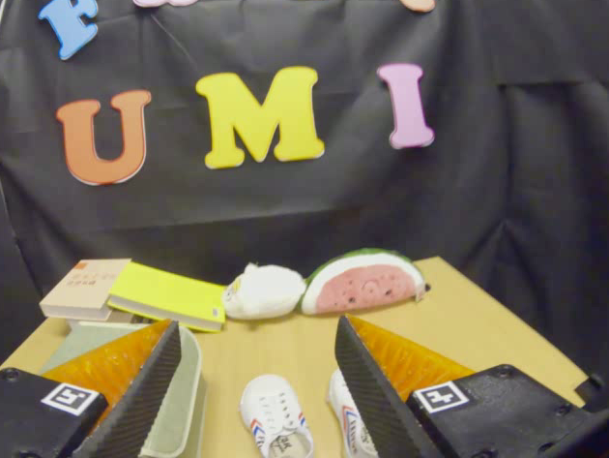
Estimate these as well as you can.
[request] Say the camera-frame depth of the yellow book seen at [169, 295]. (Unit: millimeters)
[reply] 618 mm
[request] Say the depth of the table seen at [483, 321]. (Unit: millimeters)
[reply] 469 mm
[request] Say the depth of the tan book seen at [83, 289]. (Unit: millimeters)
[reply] 565 mm
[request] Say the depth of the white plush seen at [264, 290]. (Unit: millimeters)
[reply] 625 mm
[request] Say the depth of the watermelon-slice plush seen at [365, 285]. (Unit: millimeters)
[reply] 613 mm
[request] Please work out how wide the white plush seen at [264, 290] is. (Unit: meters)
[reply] 0.175 m
